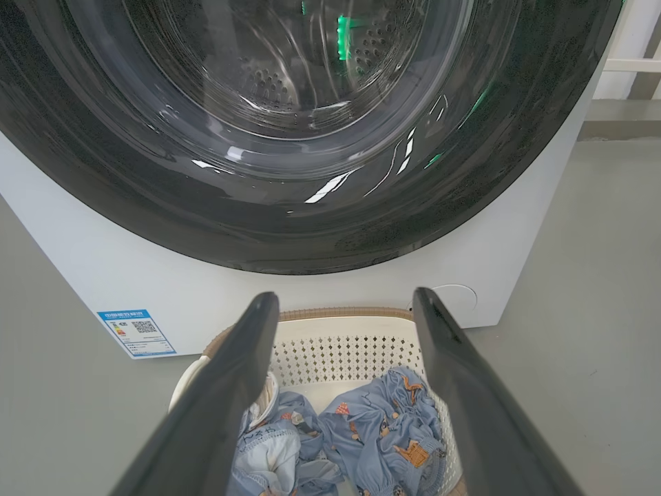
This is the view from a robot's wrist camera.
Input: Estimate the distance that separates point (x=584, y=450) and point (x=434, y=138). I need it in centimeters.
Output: About 43.0 centimeters, straight-line.
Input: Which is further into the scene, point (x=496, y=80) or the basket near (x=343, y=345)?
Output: Looks like the basket near (x=343, y=345).
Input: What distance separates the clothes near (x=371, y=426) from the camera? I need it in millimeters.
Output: Looks like 412 millimeters.
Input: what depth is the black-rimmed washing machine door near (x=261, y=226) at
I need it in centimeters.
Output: About 33.9 centimeters.
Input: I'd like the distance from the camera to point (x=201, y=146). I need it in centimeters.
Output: The camera is 33.5 centimeters from point (x=201, y=146).
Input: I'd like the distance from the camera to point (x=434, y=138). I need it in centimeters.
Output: Maybe 29.3 centimeters.
